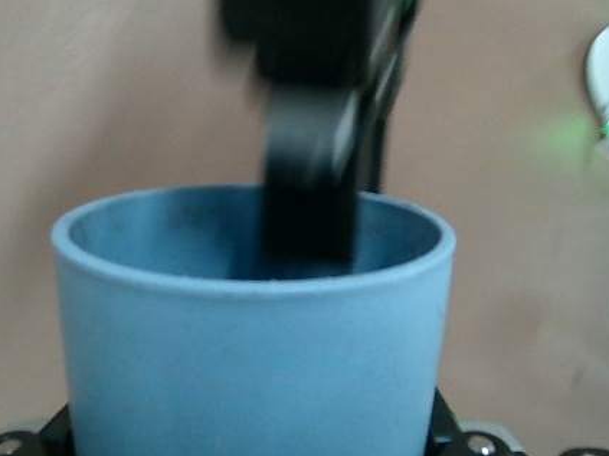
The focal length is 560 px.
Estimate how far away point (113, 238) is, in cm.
13.1
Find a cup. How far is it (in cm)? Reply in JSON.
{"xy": [252, 390], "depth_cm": 9.0}
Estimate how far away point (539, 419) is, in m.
0.59
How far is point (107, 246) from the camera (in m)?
0.13
